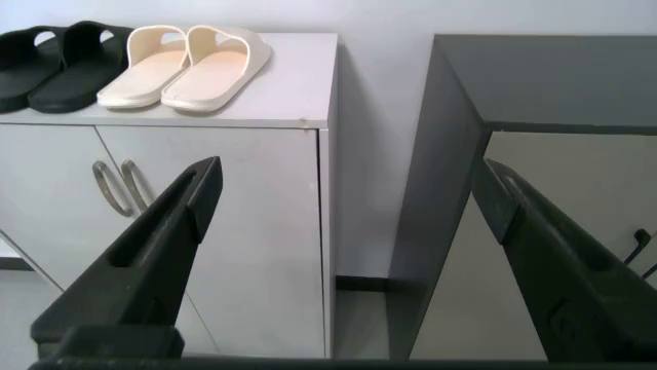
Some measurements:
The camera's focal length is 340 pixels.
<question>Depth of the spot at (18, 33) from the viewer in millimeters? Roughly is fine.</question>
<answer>Around 403 mm.</answer>
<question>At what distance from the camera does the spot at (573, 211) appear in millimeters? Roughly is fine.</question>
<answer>That's 390 mm.</answer>
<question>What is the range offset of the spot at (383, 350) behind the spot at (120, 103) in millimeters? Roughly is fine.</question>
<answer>455 mm.</answer>
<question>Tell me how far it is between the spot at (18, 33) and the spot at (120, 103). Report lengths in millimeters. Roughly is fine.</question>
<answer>approx 203 mm</answer>
